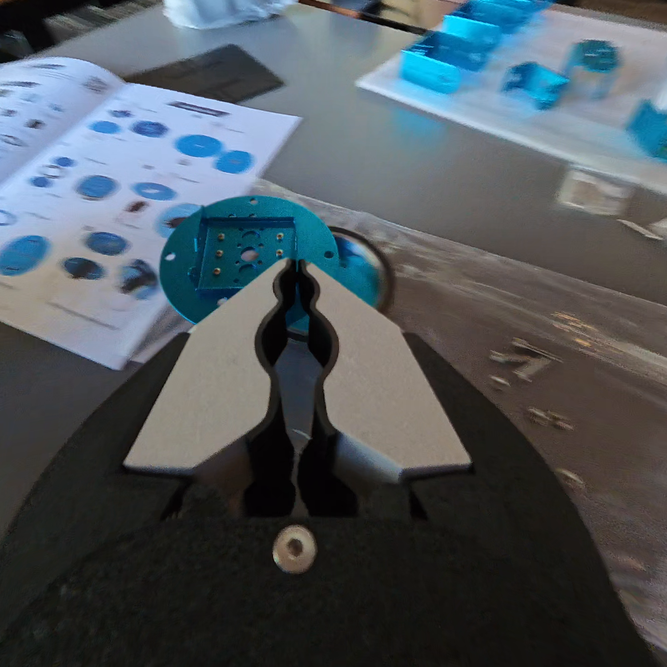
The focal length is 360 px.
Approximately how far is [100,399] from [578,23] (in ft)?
2.040

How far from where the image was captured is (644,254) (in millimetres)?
254

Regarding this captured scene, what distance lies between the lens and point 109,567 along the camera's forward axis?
4.8cm

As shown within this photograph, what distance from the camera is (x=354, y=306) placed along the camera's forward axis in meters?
0.107

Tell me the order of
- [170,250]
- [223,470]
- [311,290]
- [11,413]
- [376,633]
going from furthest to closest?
1. [11,413]
2. [170,250]
3. [311,290]
4. [223,470]
5. [376,633]

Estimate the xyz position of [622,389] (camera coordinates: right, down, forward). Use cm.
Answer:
(15.1, 2.7, 20.8)

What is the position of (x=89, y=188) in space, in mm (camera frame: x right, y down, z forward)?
(-211, -126, 280)

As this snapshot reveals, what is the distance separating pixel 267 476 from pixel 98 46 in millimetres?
573

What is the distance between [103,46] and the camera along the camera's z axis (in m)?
0.413

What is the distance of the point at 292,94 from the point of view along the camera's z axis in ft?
1.167

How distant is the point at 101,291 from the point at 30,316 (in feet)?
0.152

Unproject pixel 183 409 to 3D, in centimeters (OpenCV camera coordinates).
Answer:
(-3.2, 1.5, 7.4)

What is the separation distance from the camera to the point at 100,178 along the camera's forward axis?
0.285 metres

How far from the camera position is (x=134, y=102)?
0.341m

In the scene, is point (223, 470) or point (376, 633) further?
point (223, 470)

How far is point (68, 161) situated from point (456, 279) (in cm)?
34.9

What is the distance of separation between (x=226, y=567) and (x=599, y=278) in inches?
10.82

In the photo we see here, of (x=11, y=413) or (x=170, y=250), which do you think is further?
(x=11, y=413)

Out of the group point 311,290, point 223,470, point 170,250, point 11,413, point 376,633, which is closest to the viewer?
point 376,633

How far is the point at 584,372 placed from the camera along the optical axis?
21.2cm

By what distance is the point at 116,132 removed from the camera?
12.45 inches

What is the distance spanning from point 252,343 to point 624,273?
261 millimetres
